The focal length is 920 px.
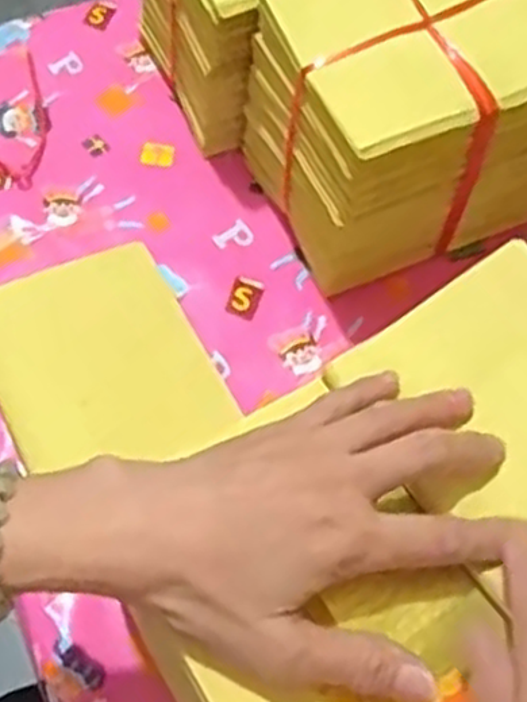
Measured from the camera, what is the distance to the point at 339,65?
454 mm

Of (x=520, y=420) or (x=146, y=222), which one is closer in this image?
(x=520, y=420)

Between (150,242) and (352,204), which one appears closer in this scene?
(352,204)

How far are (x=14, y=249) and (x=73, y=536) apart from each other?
0.870 ft

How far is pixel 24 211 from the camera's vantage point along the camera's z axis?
56.3 cm

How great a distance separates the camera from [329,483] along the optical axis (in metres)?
0.36

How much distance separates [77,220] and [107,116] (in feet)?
0.28

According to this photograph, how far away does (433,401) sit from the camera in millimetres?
404

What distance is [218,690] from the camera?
1.144ft

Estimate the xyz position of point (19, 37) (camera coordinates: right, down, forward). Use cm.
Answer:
(-16.9, -21.7, 61.4)

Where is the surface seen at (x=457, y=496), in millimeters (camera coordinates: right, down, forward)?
(82, 61, 400)

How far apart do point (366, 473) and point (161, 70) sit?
1.152 feet

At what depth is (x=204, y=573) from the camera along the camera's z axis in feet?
1.09

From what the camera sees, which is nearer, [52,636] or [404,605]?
[404,605]

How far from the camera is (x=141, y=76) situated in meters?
0.62

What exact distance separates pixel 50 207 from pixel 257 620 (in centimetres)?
32.2

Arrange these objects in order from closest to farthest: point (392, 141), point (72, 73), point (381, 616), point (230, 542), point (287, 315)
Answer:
point (230, 542)
point (381, 616)
point (392, 141)
point (287, 315)
point (72, 73)

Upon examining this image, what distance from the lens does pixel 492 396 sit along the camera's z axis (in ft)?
1.36

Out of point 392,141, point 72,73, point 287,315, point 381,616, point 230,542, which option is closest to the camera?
point 230,542

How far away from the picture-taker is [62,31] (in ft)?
2.03

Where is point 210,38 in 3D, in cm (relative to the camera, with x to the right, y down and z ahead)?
(-3.0, -17.5, 50.0)

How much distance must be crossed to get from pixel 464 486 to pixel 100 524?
160mm
